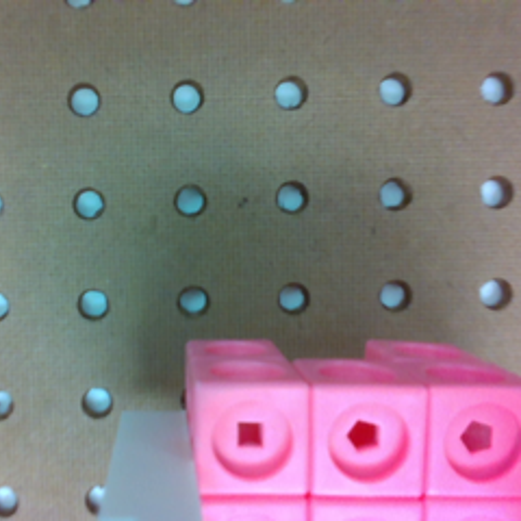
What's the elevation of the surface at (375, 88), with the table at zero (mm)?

It's 0mm up.

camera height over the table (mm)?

The camera is at 166mm.

